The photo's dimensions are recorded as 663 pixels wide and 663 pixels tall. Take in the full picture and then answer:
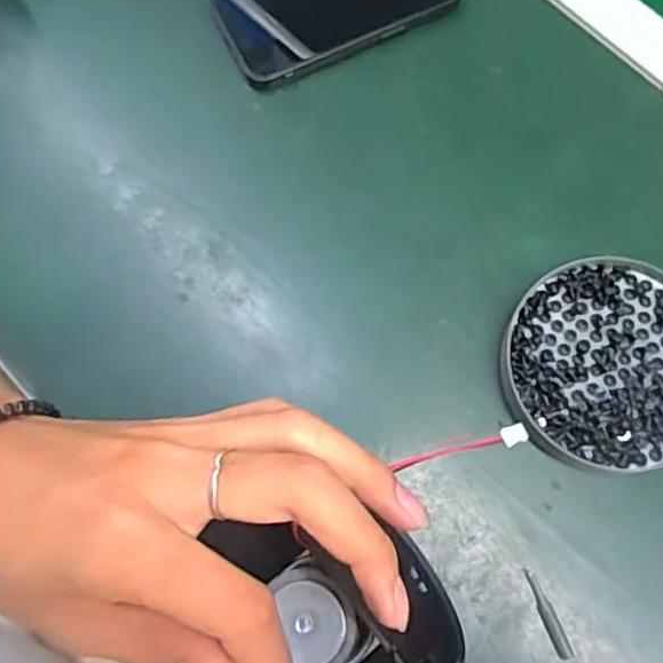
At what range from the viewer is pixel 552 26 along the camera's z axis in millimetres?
429

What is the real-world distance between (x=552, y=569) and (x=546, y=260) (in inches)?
6.56

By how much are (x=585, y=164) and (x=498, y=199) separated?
58mm

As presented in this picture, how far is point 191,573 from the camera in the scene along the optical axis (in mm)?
194

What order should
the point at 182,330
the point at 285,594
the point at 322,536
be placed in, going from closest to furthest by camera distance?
1. the point at 322,536
2. the point at 285,594
3. the point at 182,330

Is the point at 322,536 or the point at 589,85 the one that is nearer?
the point at 322,536

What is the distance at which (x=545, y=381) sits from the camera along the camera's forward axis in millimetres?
353

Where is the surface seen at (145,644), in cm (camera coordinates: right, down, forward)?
(-5.8, 9.8, 21.8)

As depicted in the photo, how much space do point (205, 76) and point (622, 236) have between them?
0.881ft

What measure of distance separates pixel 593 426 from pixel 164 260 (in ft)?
0.819

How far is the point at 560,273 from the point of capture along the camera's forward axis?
369 mm

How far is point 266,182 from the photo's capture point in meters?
0.411

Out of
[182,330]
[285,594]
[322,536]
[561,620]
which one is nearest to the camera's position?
[322,536]

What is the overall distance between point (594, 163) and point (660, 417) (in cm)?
15.5

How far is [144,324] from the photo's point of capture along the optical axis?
1.264 ft

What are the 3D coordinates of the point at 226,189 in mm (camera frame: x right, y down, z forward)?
(-62, -83, 411)

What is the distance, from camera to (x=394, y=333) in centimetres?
38.3

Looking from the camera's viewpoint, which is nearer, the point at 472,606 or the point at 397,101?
the point at 472,606

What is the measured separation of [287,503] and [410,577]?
13.1 centimetres

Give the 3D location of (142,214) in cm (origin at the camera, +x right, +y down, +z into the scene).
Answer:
(-10.8, -6.7, 40.6)

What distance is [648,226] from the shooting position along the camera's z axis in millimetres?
387

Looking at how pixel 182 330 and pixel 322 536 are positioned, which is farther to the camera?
pixel 182 330

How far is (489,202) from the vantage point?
15.63 inches
